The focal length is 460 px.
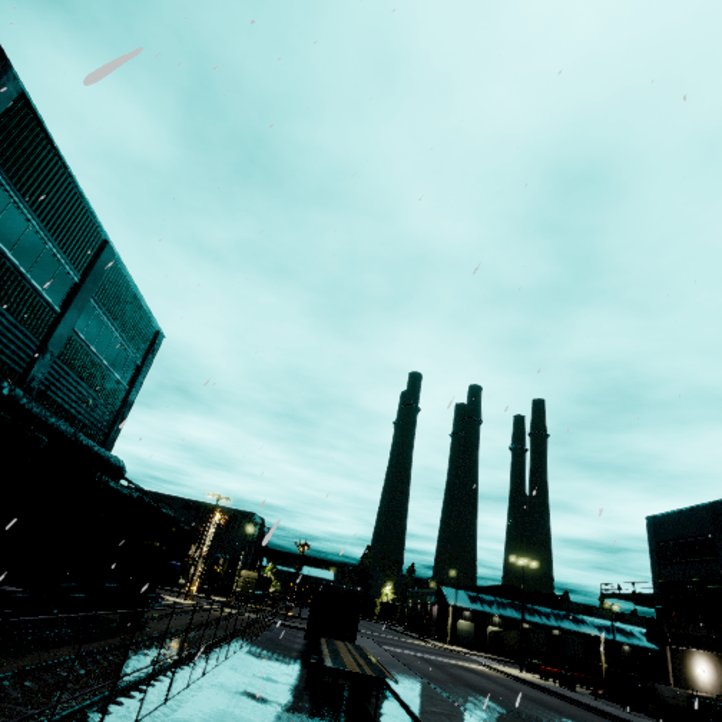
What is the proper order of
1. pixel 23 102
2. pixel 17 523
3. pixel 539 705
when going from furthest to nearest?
pixel 539 705 > pixel 23 102 > pixel 17 523

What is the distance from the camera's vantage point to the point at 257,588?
236 ft

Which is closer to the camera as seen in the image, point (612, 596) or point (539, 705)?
point (539, 705)

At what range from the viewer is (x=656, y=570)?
41.0m

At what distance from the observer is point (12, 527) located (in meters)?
13.4

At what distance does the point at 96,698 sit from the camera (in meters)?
9.46

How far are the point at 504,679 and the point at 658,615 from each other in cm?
1473

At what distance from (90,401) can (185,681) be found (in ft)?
45.2

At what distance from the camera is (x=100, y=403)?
77.6ft

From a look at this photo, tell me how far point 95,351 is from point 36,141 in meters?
9.66

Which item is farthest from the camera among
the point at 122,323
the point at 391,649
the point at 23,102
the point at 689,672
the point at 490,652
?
the point at 490,652

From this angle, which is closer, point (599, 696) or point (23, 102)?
point (23, 102)

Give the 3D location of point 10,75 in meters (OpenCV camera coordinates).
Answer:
(-10.75, -8.80, 13.98)

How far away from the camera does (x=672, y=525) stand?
4046 centimetres

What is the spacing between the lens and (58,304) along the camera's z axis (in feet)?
62.2

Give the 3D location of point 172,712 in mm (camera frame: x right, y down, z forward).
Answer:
(-4342, 8093, 10855)

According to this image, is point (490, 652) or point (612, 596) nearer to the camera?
point (612, 596)

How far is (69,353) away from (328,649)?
16.2 metres

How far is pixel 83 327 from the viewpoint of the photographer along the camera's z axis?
21019mm

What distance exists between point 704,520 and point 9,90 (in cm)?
4976

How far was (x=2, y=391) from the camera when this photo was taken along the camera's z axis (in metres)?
14.7

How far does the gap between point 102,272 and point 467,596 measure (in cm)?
7506

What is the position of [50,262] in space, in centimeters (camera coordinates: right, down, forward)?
(-1213, -387, 1800)
